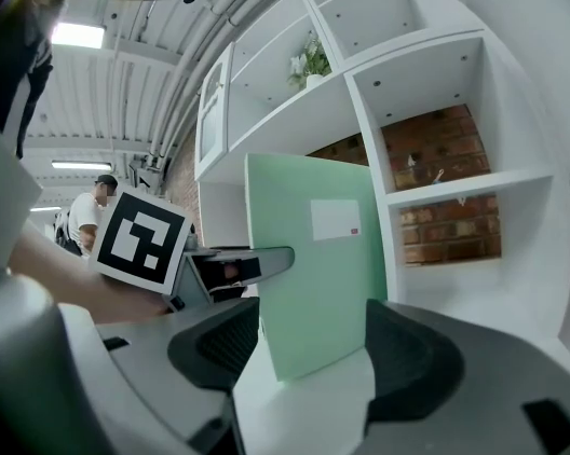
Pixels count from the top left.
Question: How far away does the point at (180, 119) sit from the point where this was shot?
Answer: 1723 mm

Question: What depth does the camera see the point at (194, 276) at?
Answer: 115 mm

Question: How far does the camera sit from the point at (250, 303)?
Answer: 93 mm

